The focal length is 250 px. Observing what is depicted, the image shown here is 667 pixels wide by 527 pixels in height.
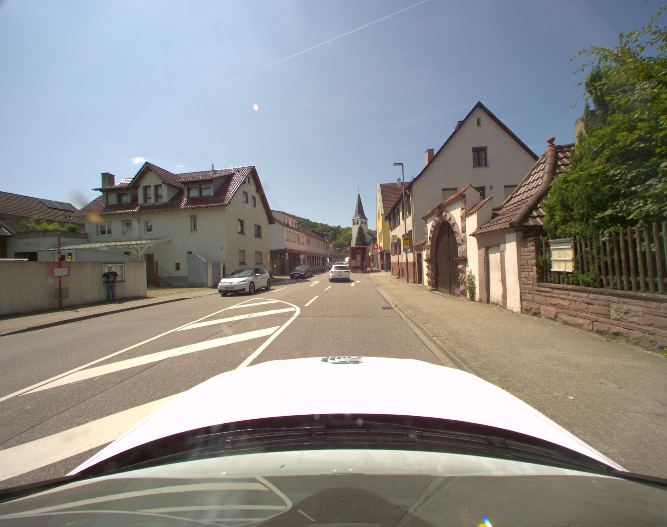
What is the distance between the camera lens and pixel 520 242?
6.25 metres

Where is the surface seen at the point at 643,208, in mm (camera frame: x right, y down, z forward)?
(4597, -790, 3755)

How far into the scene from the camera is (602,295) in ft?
14.0

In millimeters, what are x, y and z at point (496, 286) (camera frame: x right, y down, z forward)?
(4789, 730, 7567)

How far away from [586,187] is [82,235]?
33.6 m

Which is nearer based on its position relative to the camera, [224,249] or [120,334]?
[120,334]

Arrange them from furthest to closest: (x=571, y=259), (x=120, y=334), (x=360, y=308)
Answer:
(x=360, y=308) → (x=120, y=334) → (x=571, y=259)

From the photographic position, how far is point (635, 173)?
392 cm

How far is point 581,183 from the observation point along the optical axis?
465 centimetres

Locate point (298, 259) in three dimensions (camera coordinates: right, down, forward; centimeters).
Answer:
(-670, -47, 4223)

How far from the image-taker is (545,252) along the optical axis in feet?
18.5

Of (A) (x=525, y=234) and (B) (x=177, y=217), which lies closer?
(A) (x=525, y=234)

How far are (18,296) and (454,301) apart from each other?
1579 cm

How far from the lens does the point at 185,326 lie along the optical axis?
6.42 meters

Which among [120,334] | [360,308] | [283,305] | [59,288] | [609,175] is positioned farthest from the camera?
[59,288]

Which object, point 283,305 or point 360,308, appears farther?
point 283,305

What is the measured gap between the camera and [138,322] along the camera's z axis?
7.47 meters

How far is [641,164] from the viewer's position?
3.80 m

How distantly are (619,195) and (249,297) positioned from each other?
12584 mm

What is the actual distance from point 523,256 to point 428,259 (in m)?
7.44

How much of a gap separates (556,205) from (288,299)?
9.44m

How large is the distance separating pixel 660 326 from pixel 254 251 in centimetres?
2664

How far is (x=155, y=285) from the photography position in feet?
68.5
